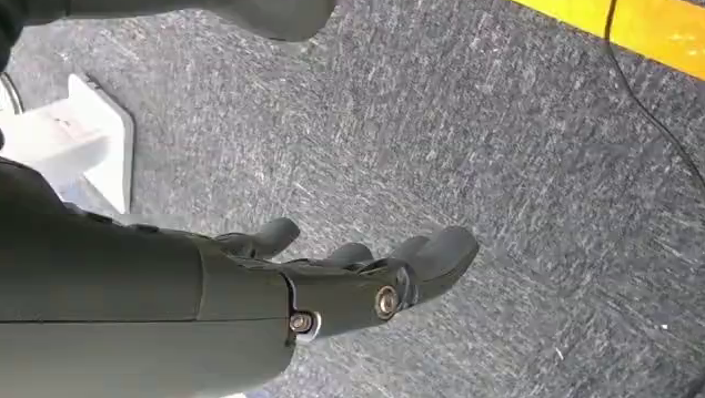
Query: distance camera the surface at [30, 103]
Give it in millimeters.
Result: Looks like 1311 mm.
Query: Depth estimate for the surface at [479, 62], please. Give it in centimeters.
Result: Estimated at 57.9 cm.
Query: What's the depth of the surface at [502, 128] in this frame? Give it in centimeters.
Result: It's roughly 59.1 cm from the lens.
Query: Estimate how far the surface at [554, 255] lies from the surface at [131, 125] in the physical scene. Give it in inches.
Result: Roughly 35.7 in in a straight line.
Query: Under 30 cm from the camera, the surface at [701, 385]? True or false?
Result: false
